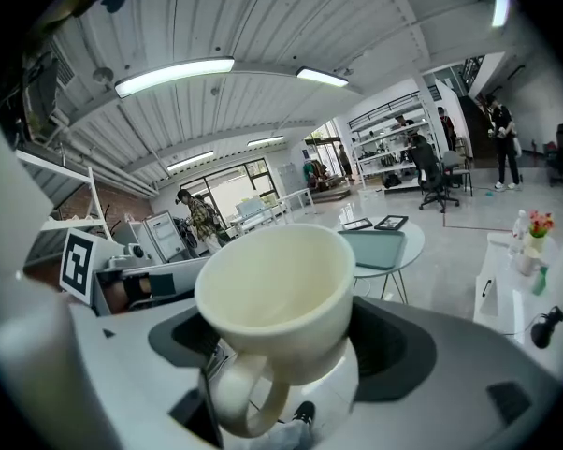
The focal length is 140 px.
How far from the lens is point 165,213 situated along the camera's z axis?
2.138m

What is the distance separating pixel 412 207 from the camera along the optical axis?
1.897 meters

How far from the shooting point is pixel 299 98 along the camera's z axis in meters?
2.599

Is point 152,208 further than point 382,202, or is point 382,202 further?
point 152,208

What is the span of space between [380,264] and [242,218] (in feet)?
7.426

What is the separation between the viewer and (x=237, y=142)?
12.385ft

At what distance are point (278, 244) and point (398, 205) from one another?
3.045 meters

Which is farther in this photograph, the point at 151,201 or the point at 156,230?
the point at 151,201

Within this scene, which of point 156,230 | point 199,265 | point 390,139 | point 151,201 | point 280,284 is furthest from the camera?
point 151,201

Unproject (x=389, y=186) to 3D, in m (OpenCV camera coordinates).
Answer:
(2.548, -0.921, 2.821)

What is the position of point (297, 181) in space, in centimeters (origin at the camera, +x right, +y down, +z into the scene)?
(61.6, -162.6, 520.1)

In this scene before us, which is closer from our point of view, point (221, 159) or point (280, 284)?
point (280, 284)

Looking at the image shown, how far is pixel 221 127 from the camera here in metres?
2.746

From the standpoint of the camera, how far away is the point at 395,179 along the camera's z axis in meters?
2.784

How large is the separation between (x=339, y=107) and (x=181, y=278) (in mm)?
4978

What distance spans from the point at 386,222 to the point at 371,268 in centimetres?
35.3

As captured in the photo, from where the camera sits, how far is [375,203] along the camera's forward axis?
9.028ft

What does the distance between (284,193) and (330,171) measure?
1.956 meters

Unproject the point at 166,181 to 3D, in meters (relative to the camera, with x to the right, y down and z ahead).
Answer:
(-3.727, -1.443, 3.738)

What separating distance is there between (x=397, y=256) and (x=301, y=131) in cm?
528.0

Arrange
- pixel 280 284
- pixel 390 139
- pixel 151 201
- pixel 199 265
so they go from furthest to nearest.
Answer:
pixel 151 201 > pixel 390 139 > pixel 199 265 > pixel 280 284

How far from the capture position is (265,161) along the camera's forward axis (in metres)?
4.938

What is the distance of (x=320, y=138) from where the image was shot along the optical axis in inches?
188.53
